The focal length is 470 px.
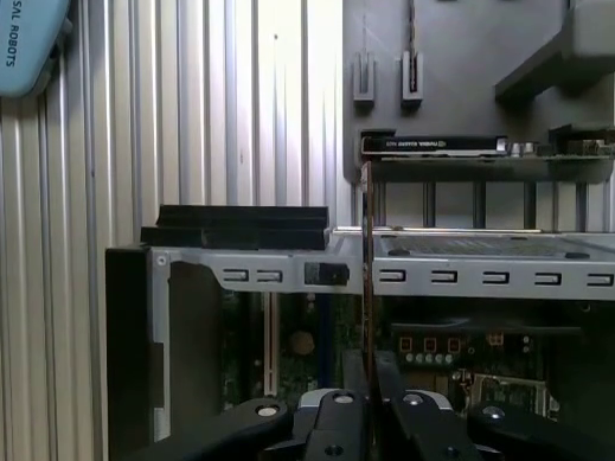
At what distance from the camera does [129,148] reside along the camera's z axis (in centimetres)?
38.6

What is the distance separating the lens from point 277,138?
0.372m

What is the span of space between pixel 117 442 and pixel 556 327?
209 millimetres

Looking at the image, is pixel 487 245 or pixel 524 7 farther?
pixel 524 7

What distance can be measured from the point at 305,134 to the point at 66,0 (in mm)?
201

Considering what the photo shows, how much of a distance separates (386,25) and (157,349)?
0.282 meters

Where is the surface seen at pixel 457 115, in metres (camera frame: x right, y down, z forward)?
(0.115, -0.088, 0.350)

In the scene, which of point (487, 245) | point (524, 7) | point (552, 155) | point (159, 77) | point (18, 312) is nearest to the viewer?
point (487, 245)

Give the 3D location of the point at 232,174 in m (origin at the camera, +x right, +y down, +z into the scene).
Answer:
(-0.059, -0.045, 0.378)

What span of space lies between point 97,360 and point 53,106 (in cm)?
21.3

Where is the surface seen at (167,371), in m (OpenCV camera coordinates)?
(-0.065, 0.066, 0.223)

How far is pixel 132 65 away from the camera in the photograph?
382 mm

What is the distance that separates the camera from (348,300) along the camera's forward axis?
0.362m

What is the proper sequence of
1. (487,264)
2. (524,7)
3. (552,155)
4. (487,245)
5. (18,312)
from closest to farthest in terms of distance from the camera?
(487,264) < (487,245) < (552,155) < (524,7) < (18,312)

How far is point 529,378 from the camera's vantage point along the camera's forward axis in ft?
1.138

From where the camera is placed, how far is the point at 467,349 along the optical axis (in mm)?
354

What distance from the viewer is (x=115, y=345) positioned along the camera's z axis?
21.8 centimetres

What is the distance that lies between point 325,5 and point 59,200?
0.880ft

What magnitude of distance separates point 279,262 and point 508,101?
0.244m

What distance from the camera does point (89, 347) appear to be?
400 mm

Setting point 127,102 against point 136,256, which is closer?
point 136,256

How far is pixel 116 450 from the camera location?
0.726 feet

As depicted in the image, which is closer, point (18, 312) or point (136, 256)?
point (136, 256)
